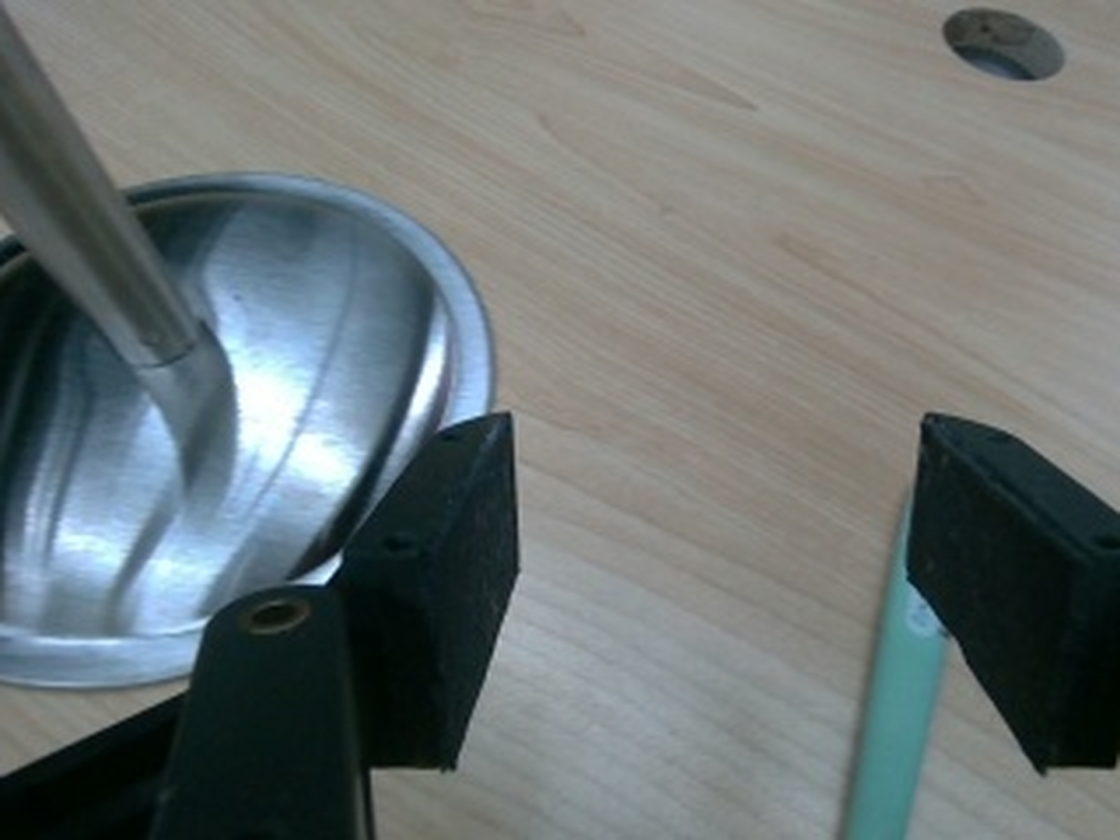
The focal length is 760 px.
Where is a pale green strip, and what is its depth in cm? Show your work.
Location: (901, 698)
Endpoints: (871, 667), (940, 680)
Size in pixels = √((940 - 871)² + (680 - 667)²) = 70 px
Actual size ≈ 1.5 cm
Depth = focal length · actual size / size in pixels = 760 · 1.5 / 70 = 16.3 cm
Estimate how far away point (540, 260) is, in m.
0.22
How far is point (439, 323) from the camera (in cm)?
20.1
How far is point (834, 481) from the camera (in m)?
0.19
